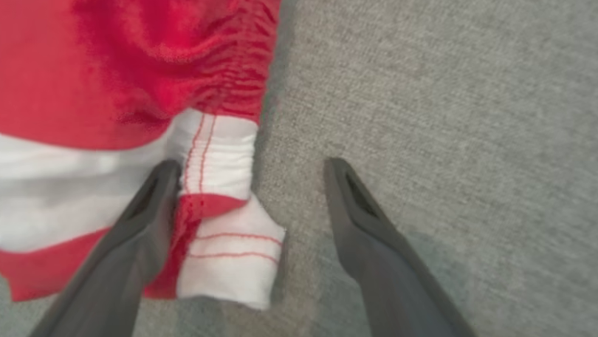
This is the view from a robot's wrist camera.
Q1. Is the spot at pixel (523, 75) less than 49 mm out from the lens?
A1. no

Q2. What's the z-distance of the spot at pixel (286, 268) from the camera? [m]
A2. Roughly 0.106 m from the viewpoint.

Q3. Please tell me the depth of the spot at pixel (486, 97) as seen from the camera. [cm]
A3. I'd estimate 10.2 cm.

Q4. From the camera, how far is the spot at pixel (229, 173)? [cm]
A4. Maybe 10.0 cm.

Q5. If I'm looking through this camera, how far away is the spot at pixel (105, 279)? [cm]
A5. Somewhere near 6.5 cm.

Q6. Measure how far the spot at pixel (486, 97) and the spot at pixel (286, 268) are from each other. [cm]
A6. Just about 7.1 cm.

